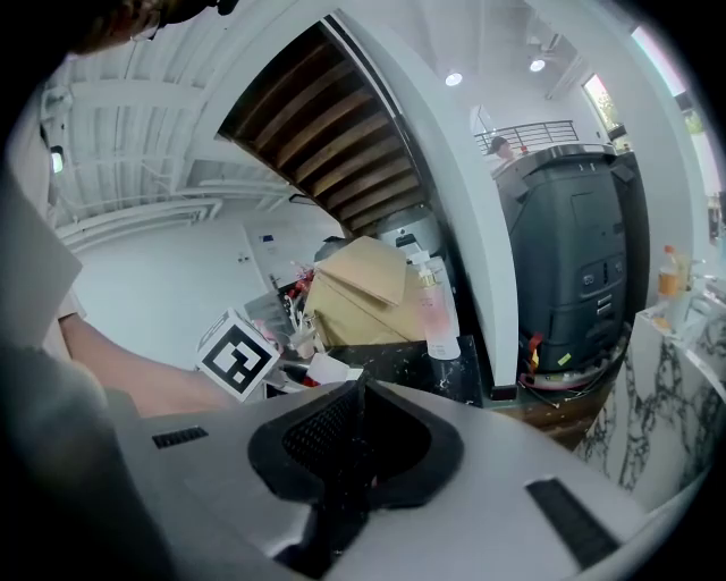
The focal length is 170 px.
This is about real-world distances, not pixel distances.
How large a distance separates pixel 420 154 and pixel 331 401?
2444mm

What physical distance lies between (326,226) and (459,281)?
3.335 m

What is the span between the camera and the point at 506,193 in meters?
0.531

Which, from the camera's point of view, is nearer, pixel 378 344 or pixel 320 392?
pixel 320 392

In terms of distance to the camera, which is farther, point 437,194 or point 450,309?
point 437,194

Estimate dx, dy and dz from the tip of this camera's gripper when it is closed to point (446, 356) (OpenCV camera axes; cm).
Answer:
(20.2, 9.7, 26.0)

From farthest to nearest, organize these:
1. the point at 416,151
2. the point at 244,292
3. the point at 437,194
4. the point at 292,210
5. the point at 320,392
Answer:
the point at 292,210 → the point at 244,292 → the point at 437,194 → the point at 416,151 → the point at 320,392

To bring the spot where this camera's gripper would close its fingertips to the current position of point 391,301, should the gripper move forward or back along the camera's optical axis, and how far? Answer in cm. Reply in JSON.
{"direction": "forward", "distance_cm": 36.2}

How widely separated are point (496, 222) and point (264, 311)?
1.290 m

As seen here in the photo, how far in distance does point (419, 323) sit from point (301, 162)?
2.006m

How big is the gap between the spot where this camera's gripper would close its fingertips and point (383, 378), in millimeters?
332

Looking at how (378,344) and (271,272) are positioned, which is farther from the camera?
(271,272)

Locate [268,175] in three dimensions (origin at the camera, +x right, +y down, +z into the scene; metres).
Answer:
(-1.426, -1.768, 2.063)

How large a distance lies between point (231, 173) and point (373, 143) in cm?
180.9

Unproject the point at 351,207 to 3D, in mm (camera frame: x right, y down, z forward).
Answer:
(-173, -1195, 2213)

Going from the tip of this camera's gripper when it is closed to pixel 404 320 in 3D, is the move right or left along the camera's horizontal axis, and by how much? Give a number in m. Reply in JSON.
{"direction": "right", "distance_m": 0.140}

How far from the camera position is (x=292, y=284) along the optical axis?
3.208ft

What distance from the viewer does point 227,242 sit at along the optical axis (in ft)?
6.718

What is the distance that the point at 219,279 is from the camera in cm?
190.0

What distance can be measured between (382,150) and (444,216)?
3.683 feet

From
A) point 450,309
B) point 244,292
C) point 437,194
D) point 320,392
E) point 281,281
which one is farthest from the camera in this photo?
point 281,281

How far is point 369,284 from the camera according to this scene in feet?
1.603

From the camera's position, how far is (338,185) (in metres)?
1.821

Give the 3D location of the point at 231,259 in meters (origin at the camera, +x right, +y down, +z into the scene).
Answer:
(-1.904, -0.494, 2.093)

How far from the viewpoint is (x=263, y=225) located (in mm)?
2611

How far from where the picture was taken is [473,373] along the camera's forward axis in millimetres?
298

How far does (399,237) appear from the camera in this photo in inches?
53.09
